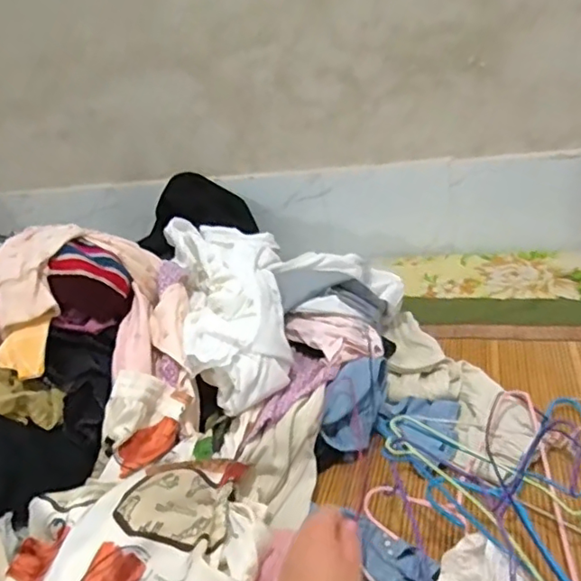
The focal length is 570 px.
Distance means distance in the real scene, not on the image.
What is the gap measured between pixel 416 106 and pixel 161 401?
35.90 inches

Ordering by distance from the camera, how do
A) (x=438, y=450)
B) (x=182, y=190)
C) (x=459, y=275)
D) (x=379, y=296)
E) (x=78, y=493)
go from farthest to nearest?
1. (x=182, y=190)
2. (x=459, y=275)
3. (x=379, y=296)
4. (x=438, y=450)
5. (x=78, y=493)

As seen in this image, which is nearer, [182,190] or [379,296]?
[379,296]

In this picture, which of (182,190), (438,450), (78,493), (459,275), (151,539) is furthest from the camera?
(182,190)

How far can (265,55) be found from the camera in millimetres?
1337

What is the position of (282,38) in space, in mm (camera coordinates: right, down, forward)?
(-18, -576, 1307)

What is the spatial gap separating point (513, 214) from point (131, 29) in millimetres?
1027

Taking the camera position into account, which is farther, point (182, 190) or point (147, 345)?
point (182, 190)

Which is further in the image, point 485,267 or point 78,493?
point 485,267

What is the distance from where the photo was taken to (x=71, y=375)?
29.04 inches

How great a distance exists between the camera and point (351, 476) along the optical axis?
2.602 feet

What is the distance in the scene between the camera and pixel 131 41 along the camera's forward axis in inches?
56.26

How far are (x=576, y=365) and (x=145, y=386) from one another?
0.664 m

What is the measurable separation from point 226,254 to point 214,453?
38.8 centimetres

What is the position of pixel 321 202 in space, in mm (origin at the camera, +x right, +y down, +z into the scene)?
(79, -224, 1458)

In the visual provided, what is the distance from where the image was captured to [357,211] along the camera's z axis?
143.4 centimetres

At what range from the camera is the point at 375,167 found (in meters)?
1.385

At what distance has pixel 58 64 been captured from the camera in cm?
152.0

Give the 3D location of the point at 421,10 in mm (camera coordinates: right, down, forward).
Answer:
(274, -584, 1193)

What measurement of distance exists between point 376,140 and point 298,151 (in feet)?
0.652

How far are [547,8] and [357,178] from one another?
52.2cm

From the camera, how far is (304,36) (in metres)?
1.293

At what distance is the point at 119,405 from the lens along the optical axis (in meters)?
0.698
